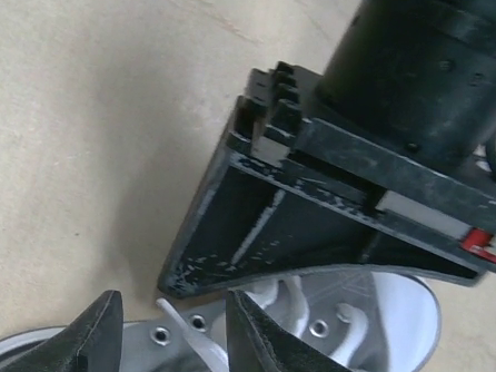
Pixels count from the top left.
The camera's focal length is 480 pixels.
The separation between the fingertips and the shoe measures 0.111 m.
